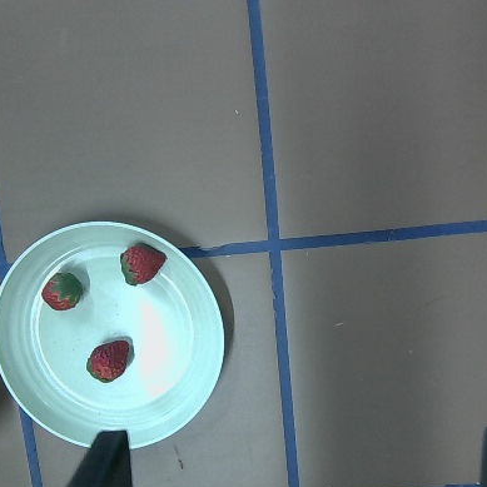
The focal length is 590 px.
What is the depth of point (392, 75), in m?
0.471
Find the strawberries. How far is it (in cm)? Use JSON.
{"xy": [64, 291], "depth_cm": 47.8}
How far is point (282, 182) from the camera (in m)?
0.489
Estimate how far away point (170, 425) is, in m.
0.507
